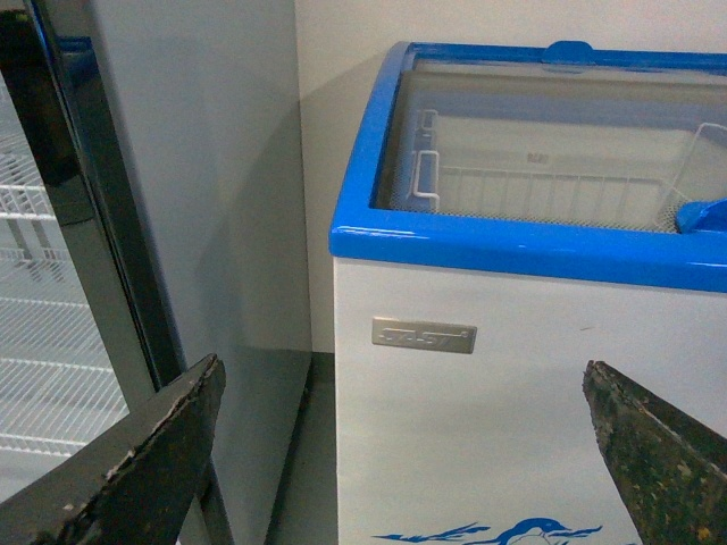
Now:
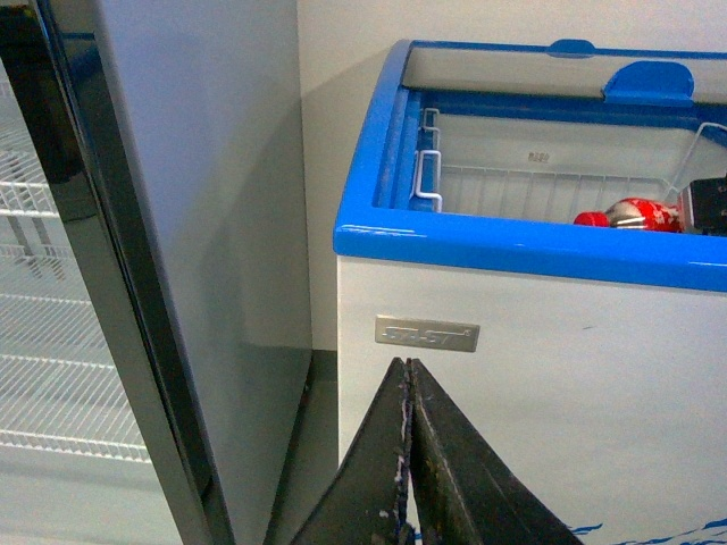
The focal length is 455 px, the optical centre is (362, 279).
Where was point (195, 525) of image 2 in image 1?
[195, 528]
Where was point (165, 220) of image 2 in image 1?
[162, 223]
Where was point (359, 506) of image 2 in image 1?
on the gripper
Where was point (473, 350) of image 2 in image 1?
[470, 351]
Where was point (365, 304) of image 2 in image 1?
[362, 306]
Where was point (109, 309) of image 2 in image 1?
[107, 312]
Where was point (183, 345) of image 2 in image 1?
[181, 348]
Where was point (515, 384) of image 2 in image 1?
[513, 386]
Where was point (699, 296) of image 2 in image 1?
[698, 297]
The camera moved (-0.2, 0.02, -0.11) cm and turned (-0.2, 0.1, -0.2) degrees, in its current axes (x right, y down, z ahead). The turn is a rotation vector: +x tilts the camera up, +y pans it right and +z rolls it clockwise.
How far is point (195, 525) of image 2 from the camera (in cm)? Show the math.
Same point in image 1: (195, 528)
Lens distortion: small
Corrected for the turn = (195, 528) rotated by (0.2, -0.1, 0.2) degrees = (194, 526)
Disparity in x = 194 - 195 = -1 px, too small to triangulate
Depth by eye ≈ 54.3 cm
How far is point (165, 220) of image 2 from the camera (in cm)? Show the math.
Same point in image 1: (162, 223)
Lens distortion: small
Corrected for the turn = (162, 223) rotated by (0.2, -0.1, 0.2) degrees = (161, 221)
Disparity in x = 161 - 165 = -4 px, too small to triangulate
Depth by eye ≈ 37.3 cm
